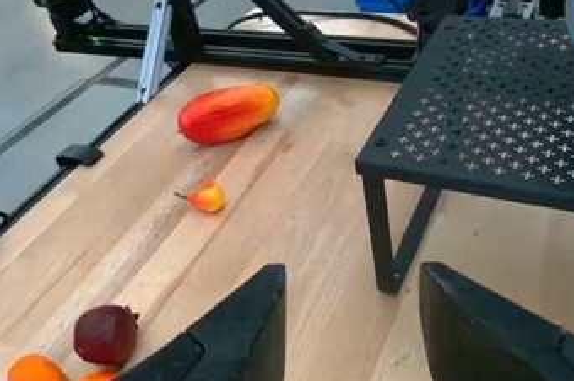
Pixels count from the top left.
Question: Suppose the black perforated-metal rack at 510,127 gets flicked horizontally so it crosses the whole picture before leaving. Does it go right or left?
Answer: Left.

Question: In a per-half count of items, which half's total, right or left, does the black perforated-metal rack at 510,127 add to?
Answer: Right.

